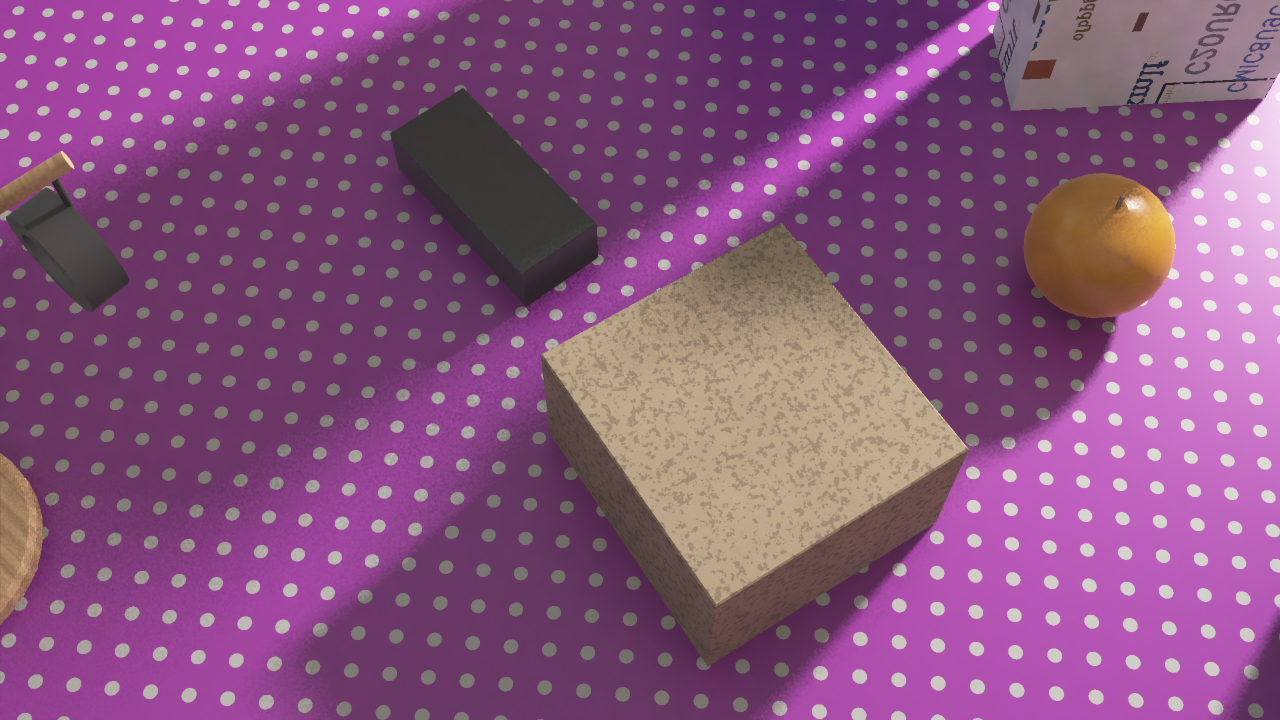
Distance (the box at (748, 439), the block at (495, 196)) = 21.6 cm
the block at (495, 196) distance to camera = 78.4 cm
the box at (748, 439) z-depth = 65.7 cm
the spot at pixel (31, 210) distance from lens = 58.9 cm
